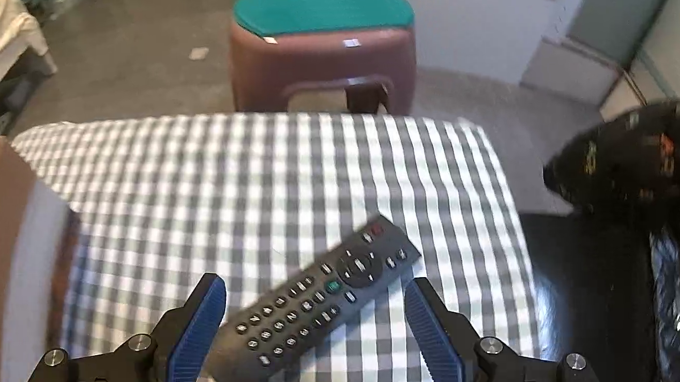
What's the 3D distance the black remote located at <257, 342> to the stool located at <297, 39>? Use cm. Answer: It comes to 41.4 centimetres.
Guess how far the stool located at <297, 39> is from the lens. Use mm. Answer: Maybe 433 millimetres.
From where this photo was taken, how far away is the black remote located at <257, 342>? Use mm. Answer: About 167 millimetres from the camera.
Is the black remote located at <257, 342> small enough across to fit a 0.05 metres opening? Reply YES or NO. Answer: YES
